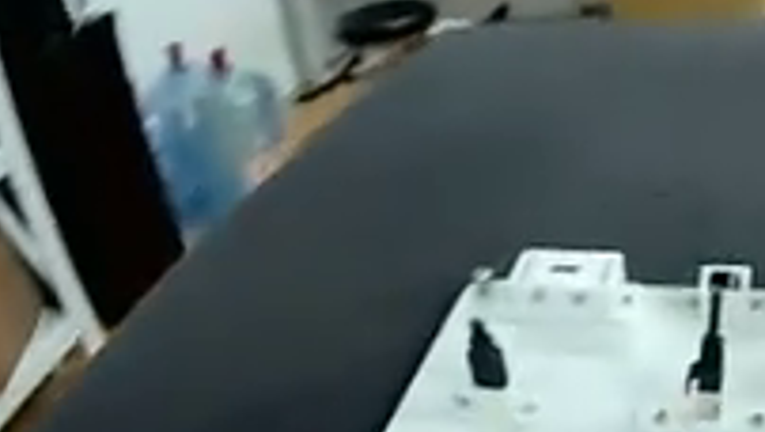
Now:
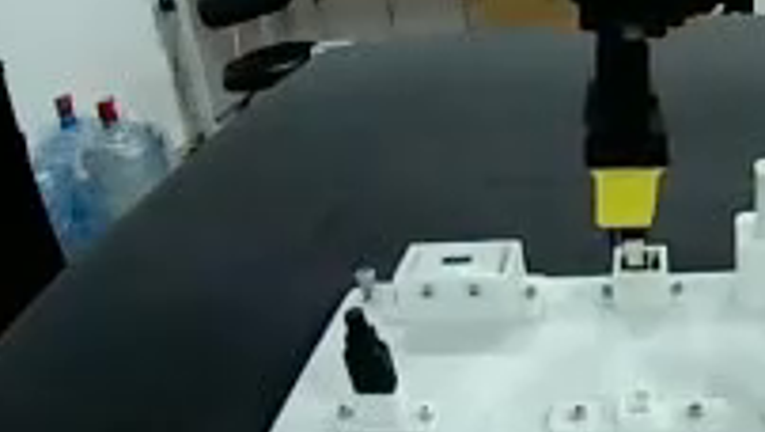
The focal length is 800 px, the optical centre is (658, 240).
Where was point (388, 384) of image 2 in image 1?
[500, 381]
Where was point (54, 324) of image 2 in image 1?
[191, 295]
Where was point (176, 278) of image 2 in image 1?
[305, 259]
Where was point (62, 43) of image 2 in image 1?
out of view
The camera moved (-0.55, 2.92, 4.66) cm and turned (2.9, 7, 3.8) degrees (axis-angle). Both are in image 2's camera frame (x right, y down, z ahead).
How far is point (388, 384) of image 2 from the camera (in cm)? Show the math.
In image 1: (500, 381)
Lens distortion: too large to triangulate
Depth by eye ≈ 26.1 cm
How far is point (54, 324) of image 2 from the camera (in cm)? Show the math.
In image 1: (191, 295)
Lens distortion: too large to triangulate
Depth by eye ≈ 34.0 cm
